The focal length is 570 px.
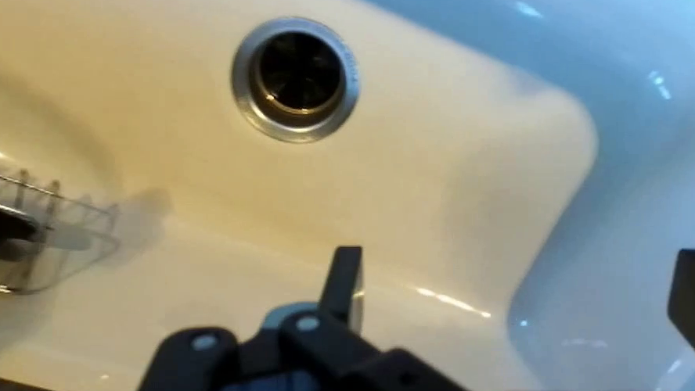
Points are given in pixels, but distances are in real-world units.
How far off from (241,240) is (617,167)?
374mm

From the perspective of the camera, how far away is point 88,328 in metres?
0.460

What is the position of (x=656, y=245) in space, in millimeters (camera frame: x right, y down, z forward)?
(274, 45, 485)

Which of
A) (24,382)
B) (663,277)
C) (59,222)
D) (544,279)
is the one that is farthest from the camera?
(544,279)

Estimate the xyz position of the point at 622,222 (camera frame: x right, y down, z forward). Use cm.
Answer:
(26.6, 2.6, 53.2)

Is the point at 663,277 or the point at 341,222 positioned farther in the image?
the point at 341,222

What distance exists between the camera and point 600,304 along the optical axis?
53.3 cm

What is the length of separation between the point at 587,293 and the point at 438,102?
24.3cm

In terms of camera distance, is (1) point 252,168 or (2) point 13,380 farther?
(1) point 252,168

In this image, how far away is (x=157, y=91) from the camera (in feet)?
1.741

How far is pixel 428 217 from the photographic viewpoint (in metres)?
0.573

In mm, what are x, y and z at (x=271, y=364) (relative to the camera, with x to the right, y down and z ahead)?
(-14, 33, 112)

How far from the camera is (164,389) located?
3.83 inches

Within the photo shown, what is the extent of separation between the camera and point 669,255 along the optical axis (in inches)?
18.29

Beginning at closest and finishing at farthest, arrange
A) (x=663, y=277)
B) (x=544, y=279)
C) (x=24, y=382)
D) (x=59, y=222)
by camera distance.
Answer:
(x=24, y=382)
(x=663, y=277)
(x=59, y=222)
(x=544, y=279)

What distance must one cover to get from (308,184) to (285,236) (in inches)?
2.41

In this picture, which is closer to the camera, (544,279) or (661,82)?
(661,82)

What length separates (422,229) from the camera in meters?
0.578

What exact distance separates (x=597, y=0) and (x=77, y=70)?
445 millimetres

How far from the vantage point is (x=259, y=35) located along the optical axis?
1.681ft

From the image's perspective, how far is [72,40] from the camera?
51.0 cm

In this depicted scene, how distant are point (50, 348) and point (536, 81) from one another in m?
0.442

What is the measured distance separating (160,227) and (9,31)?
201mm
